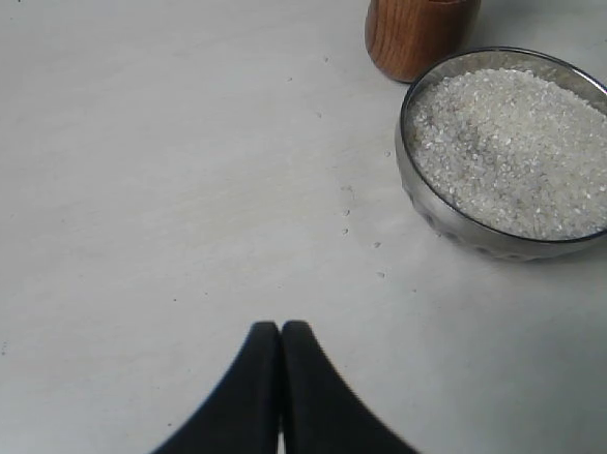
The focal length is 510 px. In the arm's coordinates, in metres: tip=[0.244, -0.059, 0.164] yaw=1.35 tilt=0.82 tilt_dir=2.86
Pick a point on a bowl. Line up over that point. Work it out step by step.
Bowl: pixel (497, 243)
Spot straight below the gripper: (254, 427)
Error right in the picture ≈ 0.126 m
Error up in the picture ≈ 0.088 m
Picture right, in the arm's axes = (cos(yaw), sin(yaw)) = (cos(1.35), sin(1.35)) = (0.219, 0.976)
Picture up, in the arm's axes = (-sin(yaw), cos(yaw)) = (-0.976, 0.219)
Move = error right × picture right + error up × picture up = 0.126 × (0.219, 0.976) + 0.088 × (-0.976, 0.219) = (-0.058, 0.142) m
Goal = tip + move = (0.244, -0.059) + (-0.058, 0.142) = (0.186, 0.083) m
Distance to move = √((-0.058)² + 0.142²) = 0.153 m
Lined up before moving (within 0.02 m)? 0.153 ≥ 0.02, so no
